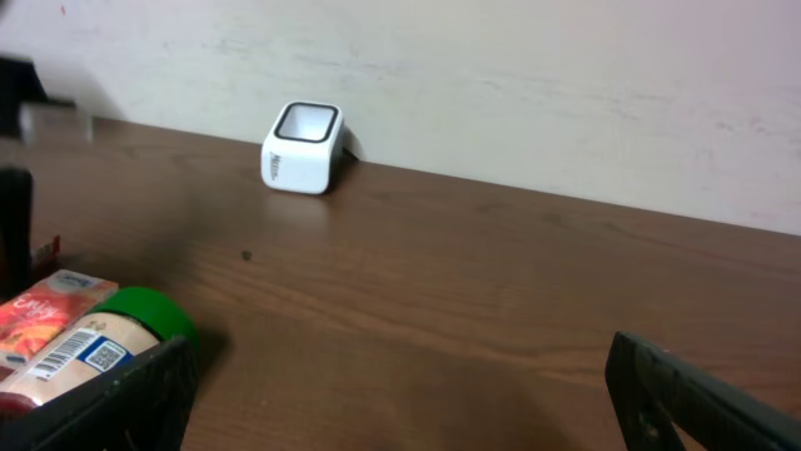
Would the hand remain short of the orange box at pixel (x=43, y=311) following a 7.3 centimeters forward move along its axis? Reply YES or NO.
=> YES
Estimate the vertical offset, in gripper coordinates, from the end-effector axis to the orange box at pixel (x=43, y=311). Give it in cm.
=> The gripper's vertical error to the orange box at pixel (x=43, y=311), expressed in its own frame, is 10.0 centimeters down.
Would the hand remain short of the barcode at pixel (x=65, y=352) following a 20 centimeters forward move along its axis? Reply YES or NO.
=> NO
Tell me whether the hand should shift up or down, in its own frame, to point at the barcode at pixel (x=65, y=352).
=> To aim directly at the barcode at pixel (x=65, y=352), the end effector must shift, in its own frame, down.
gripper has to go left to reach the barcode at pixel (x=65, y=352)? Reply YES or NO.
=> YES
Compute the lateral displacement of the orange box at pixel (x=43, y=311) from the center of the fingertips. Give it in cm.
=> Measured sideways from the fingers, the position of the orange box at pixel (x=43, y=311) is 24.6 centimeters to the left.
